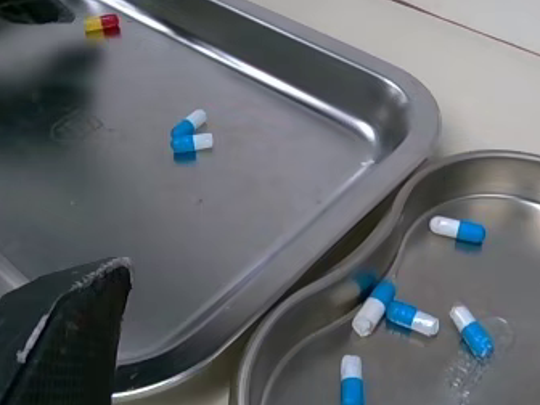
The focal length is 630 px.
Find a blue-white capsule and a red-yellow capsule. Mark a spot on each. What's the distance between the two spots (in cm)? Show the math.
Blue-white capsule: pixel (405, 315), depth ~ 22.4 cm
Red-yellow capsule: pixel (98, 26), depth ~ 36.7 cm
Gap across the image ~ 21.5 cm
Depth gap = 36.7 - 22.4 = 14.3 cm
Total distance = sqrt(gap across the image**2 + depth gap**2) = sqrt(21.5**2 + 14.3**2) = 25.8 cm
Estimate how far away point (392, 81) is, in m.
0.291
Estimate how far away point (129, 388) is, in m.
0.187
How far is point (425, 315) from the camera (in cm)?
22.3
